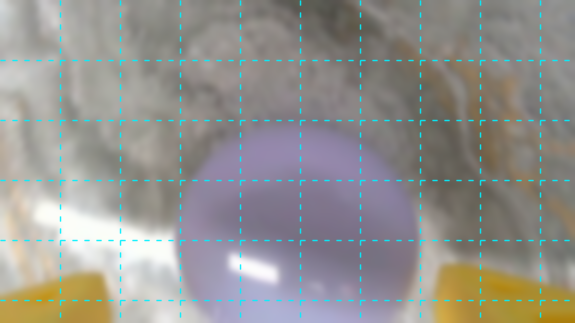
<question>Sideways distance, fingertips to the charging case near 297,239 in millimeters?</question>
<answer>5 mm right or so.</answer>
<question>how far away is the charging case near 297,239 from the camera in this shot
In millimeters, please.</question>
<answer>88 mm or so.</answer>
